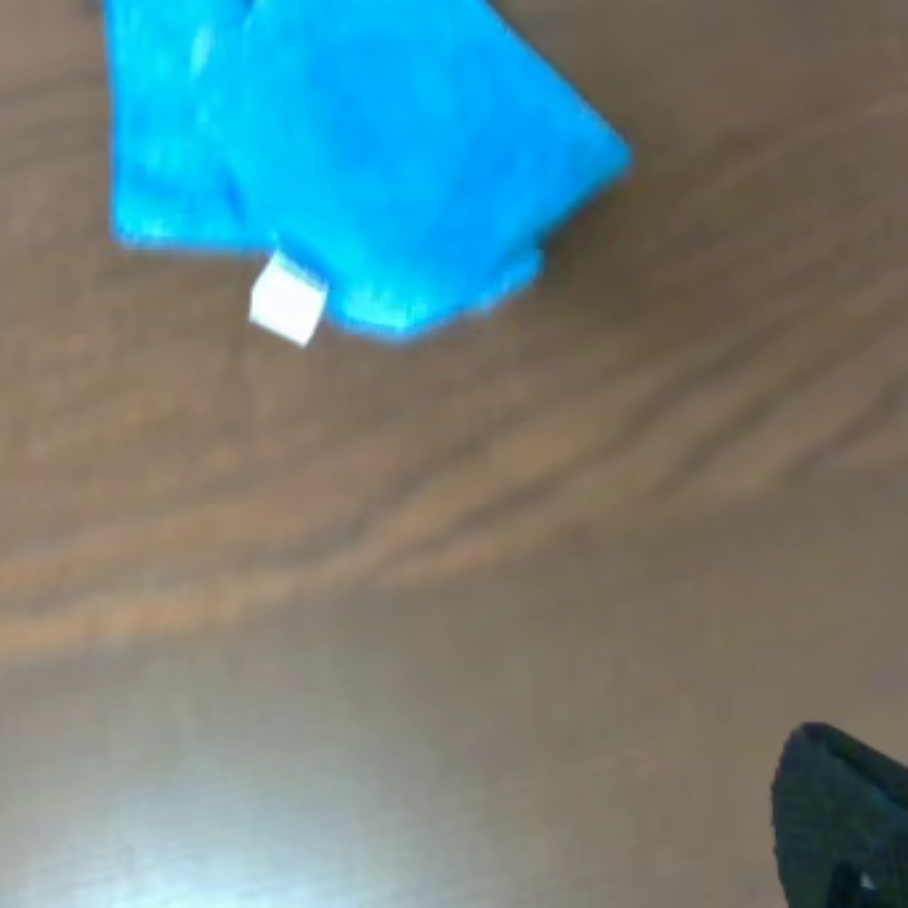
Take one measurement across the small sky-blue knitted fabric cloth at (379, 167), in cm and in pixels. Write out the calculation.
Real size ~ 18.6 cm
Endpoints: (115, 167), (625, 167)
Size in pixels = 625 - 115 = 510 px
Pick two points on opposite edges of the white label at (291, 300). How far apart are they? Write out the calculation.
Real size ~ 2.2 cm
Endpoints: (255, 283), (320, 315)
Size in pixels = sqrt((320 - 255)**2 + (315 - 283)**2) = 72 px
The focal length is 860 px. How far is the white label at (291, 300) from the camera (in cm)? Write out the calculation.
Distance from the camera = focal length * real size / size in pixels = 860 * 2.2 / 72 = 26.3 cm
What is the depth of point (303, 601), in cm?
30.1
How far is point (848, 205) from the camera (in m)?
0.30
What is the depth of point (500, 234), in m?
0.29
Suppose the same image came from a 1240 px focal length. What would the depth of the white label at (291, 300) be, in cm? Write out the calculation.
Distance from the camera = focal length * real size / size in pixels = 1240 * 2.2 / 72 = 37.9 cm
